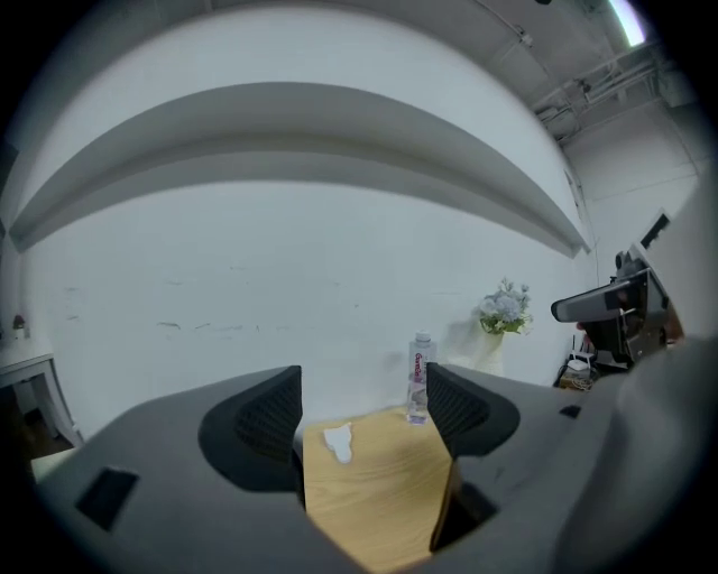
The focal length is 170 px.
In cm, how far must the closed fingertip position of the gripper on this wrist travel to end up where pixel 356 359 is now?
30.1

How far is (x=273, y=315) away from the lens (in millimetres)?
339

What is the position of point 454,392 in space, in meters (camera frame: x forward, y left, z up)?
(0.063, -0.042, -0.049)

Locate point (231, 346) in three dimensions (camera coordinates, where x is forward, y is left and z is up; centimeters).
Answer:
(30.9, 28.6, -13.7)

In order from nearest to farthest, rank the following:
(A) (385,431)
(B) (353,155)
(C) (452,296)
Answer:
1. (A) (385,431)
2. (B) (353,155)
3. (C) (452,296)

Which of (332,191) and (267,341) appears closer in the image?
(267,341)

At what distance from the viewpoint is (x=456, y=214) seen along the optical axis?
0.491 m

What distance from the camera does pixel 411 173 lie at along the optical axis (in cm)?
44.8

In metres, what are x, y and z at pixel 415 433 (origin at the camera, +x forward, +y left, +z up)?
(0.299, -0.123, -0.335)

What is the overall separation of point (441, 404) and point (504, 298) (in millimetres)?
394

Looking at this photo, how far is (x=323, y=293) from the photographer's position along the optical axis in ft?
1.216

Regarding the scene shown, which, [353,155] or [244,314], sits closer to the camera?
[244,314]

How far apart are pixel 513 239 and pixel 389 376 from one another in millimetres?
775

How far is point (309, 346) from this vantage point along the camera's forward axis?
356mm

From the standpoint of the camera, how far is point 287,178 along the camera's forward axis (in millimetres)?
354

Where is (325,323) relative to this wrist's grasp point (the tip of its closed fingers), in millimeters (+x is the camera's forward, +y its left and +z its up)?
(259, 87, -33)

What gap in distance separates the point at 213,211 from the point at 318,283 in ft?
1.014

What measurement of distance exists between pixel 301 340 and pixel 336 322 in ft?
0.286

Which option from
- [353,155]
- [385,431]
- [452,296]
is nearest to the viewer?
[385,431]

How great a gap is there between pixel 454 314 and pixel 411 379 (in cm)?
24.4

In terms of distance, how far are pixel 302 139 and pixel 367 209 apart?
0.272 metres

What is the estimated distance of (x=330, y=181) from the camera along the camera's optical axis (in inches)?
15.06

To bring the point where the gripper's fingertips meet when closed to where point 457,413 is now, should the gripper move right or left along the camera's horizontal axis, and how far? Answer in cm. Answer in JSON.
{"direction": "right", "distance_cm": 3.6}

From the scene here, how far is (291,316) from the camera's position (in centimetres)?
34.9

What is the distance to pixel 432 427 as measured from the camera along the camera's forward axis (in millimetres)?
309

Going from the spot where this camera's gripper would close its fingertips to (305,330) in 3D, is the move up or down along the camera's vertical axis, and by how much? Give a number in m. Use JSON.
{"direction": "down", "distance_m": 0.046}

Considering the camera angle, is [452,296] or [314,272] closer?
[314,272]
